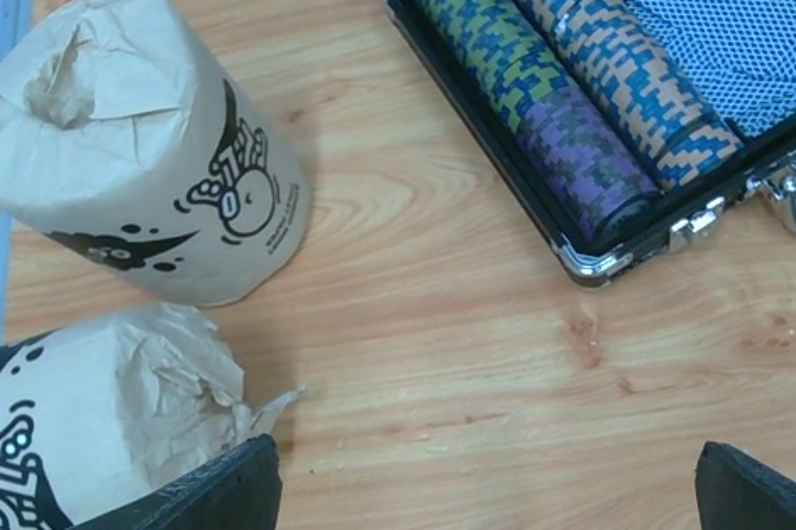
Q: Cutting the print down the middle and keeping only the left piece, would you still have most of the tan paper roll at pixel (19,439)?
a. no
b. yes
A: b
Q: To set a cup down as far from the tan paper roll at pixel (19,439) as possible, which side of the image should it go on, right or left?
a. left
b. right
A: b
